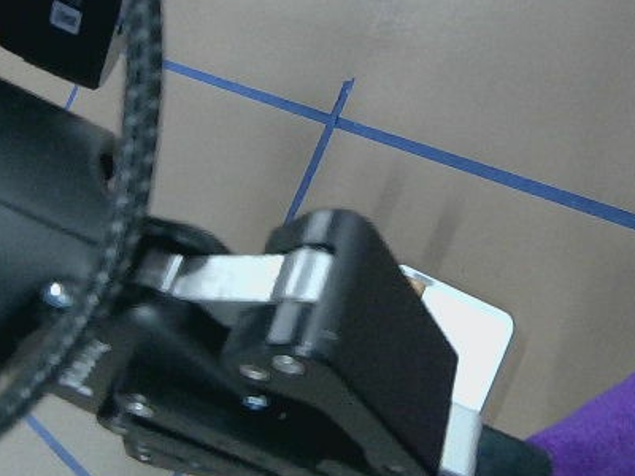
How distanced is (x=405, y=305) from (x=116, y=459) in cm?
64.6

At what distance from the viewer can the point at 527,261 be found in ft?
1.675

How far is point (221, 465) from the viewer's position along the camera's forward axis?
0.607 feet

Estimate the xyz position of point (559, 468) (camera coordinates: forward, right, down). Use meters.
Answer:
(0.213, 0.070, 0.067)

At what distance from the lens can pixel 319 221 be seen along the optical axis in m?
0.135

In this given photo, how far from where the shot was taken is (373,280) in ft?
0.446

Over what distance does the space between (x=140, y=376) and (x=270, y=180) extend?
20.76 inches

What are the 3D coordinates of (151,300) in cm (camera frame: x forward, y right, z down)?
(14.5, -3.2, 1.2)

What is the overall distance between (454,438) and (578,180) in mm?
370

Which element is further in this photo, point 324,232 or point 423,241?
point 423,241

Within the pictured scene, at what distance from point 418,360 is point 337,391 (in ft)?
0.079

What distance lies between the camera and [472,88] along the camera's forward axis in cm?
56.7

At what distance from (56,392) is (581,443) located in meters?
0.149

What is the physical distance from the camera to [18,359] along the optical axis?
0.145 metres

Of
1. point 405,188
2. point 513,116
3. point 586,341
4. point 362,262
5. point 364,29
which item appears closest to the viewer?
point 362,262

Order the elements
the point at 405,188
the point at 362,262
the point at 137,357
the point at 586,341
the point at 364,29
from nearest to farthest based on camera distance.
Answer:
the point at 362,262 → the point at 137,357 → the point at 586,341 → the point at 405,188 → the point at 364,29

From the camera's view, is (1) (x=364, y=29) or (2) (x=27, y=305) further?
(1) (x=364, y=29)

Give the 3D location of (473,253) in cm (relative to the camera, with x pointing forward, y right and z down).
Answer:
(53.8, 11.6, 1.1)

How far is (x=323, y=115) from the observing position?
0.658m

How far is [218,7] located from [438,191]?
363mm

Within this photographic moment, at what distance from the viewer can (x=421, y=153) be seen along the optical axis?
0.585 metres

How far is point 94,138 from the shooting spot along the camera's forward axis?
15.1 cm

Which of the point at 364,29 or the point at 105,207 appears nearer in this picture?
the point at 105,207
